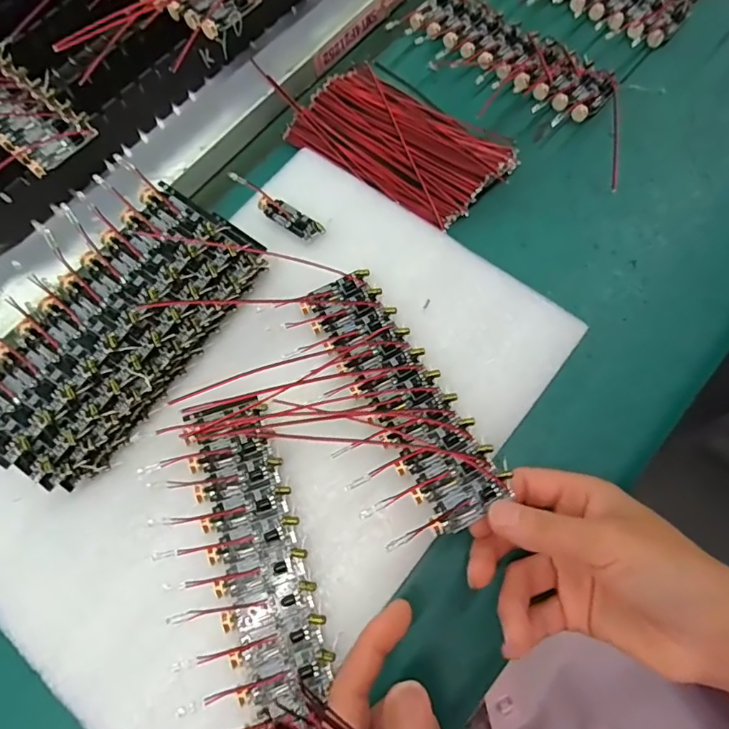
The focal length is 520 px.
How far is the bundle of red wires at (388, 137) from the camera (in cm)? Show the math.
Endpoints: (257, 68), (480, 194)
Real span ≈ 17.1 cm
Span in pixels = √((480 - 257)² + (194 - 68)²) = 256 px
Depth = focal length · real span / span in pixels = 520 · 17.1 / 256 = 34.7 cm
